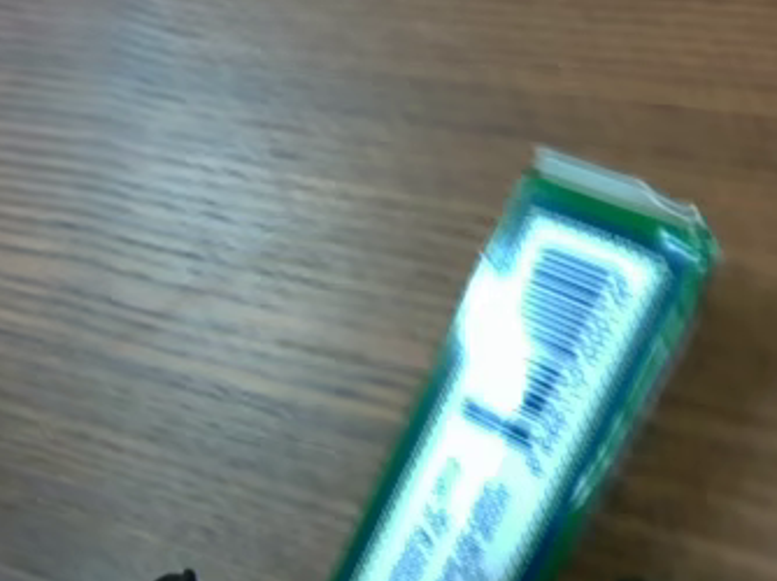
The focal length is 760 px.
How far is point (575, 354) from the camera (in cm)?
8.5
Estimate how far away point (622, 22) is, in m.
0.124
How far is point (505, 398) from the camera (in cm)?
8.7
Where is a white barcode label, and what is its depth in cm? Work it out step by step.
Location: (557, 310)
Endpoints: (404, 477), (541, 534)
Span in pixels = √((541 - 404)² + (534 - 477)²) = 148 px
Actual span ≈ 1.7 cm
Depth = focal length · actual span / span in pixels = 760 · 1.7 / 148 = 8.7 cm
